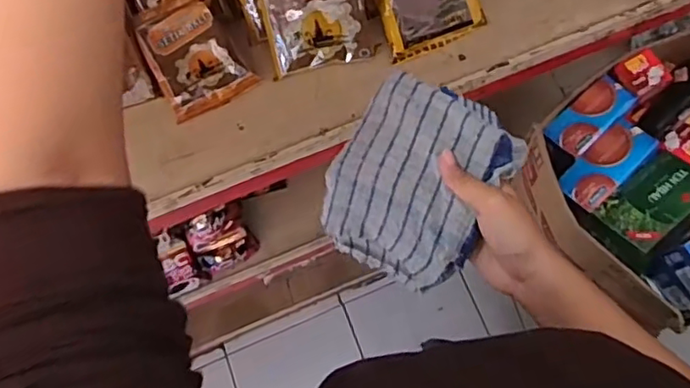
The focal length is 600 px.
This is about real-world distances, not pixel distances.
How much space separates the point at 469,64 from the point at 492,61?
2.8cm

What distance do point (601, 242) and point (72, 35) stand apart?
0.62m

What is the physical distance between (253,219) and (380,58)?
0.50 meters

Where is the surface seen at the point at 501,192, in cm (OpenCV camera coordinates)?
(11.9, -0.1, 44.5)

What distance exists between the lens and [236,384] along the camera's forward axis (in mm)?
1535

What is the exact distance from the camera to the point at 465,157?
1.499 feet

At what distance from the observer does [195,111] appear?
0.72m

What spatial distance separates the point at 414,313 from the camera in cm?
154.3

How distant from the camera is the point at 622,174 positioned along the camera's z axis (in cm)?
72.1

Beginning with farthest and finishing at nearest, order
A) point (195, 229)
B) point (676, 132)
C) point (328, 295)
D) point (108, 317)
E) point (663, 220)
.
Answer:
point (328, 295) → point (195, 229) → point (676, 132) → point (663, 220) → point (108, 317)

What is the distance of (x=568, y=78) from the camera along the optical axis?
3.579ft

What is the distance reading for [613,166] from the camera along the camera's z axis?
728mm

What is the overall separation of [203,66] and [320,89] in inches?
5.45

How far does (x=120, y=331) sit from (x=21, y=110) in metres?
0.11

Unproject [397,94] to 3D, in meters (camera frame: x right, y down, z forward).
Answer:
(0.043, -0.080, 0.472)

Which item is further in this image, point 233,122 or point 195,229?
point 195,229

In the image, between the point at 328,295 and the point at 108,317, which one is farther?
the point at 328,295

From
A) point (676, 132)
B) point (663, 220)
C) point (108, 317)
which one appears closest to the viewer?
point (108, 317)

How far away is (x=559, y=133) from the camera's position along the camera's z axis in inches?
29.96

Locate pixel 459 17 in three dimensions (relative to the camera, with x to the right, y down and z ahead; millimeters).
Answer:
(139, -214, 697)

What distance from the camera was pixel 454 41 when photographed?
0.71m
